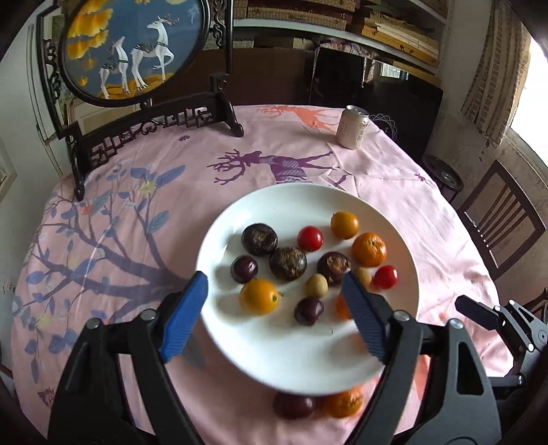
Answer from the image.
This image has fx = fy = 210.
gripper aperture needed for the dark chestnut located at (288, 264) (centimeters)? The span of the dark chestnut located at (288, 264) from edge to edge is 4.0 centimeters.
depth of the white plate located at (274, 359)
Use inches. The white plate located at (274, 359) sits 6.4 inches from the camera.
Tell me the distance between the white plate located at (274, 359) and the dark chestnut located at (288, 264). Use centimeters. The distance from the white plate located at (274, 359) to the dark chestnut located at (288, 264) is 9.9 centimeters.
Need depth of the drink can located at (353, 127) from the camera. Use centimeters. Seen from the camera, the drink can located at (353, 127) lies at a depth of 39.9 centimeters.
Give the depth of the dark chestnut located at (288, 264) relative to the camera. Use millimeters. The dark chestnut located at (288, 264) appears at a camera distance of 213 millimeters.
